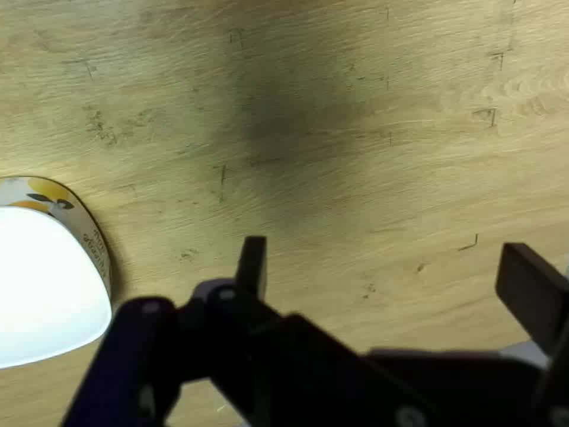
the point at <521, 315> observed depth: 14.3 cm
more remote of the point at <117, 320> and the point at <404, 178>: The point at <404, 178>
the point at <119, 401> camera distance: 8.0 cm
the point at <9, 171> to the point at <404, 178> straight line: 39.1 cm
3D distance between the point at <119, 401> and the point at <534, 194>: 59.3 cm
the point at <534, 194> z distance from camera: 55.4 cm
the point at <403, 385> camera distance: 7.6 cm
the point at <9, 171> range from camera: 38.5 cm
